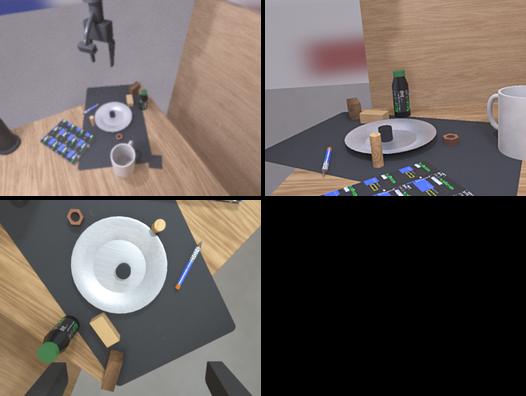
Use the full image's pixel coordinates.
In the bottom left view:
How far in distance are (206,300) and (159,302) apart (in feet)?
0.318

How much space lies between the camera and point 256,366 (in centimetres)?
126.9

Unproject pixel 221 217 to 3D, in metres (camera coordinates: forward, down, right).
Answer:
(0.352, -0.147, 0.166)

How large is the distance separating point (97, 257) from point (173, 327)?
21.2 cm

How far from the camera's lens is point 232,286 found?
3.699 ft

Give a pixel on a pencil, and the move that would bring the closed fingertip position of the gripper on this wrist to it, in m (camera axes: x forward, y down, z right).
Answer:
[188,265], offset (0.268, -0.098, 0.107)

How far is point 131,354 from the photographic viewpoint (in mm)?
431

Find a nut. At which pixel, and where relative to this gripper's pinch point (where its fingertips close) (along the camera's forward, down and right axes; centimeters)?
(70, 216), offset (24.6, -18.3, -10.9)

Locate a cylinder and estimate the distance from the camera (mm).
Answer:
(123, 271), 351 mm

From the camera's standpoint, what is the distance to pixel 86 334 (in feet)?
1.374

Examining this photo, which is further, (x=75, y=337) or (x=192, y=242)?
(x=75, y=337)

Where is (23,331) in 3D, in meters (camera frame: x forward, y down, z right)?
(0.809, 0.137, -0.446)

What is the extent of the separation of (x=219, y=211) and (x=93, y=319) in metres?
0.310

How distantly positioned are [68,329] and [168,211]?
0.927 feet

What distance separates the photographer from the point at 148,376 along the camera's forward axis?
129.8 cm

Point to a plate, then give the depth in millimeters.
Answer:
(113, 251), 367 millimeters

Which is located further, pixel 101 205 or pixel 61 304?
pixel 61 304

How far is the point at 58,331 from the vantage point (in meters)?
0.337

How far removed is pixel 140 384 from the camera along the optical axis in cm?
131.7

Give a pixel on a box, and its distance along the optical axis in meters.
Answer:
(105, 329), 0.387 meters

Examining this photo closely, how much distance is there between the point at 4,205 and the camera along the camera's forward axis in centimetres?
35.1

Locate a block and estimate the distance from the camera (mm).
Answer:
(112, 370), 396 mm
